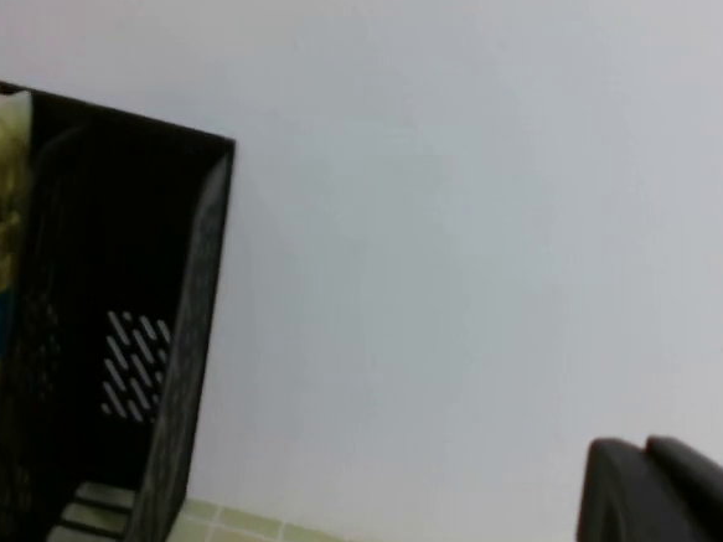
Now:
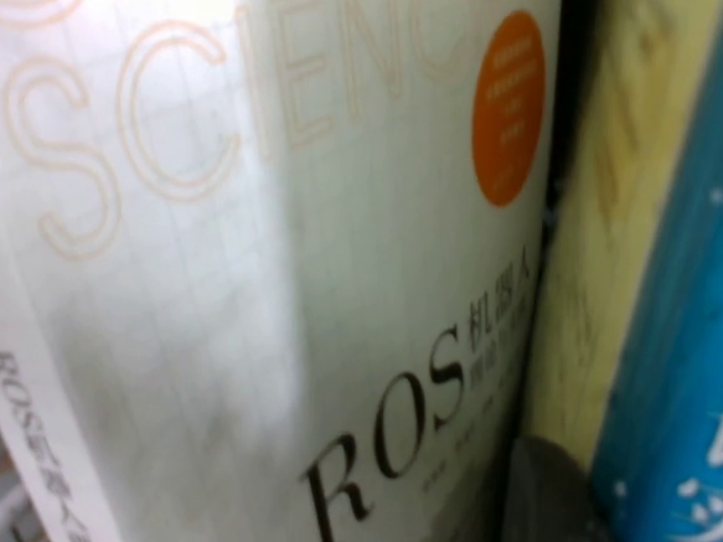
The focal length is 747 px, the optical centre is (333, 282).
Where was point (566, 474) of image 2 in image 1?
on the gripper
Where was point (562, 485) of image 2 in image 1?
on the gripper
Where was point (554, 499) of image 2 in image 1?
on the gripper
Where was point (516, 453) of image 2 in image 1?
on the gripper
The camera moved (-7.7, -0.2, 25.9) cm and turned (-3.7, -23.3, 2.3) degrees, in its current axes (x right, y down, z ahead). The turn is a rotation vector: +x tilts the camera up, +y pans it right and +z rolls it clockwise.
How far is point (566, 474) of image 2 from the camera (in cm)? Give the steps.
Same point in image 1: it moves with the camera, so can't triangulate
Depth by eye ≈ 9.8 cm
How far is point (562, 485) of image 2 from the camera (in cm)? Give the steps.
Same point in image 1: it moves with the camera, so can't triangulate
Depth by eye ≈ 9.5 cm
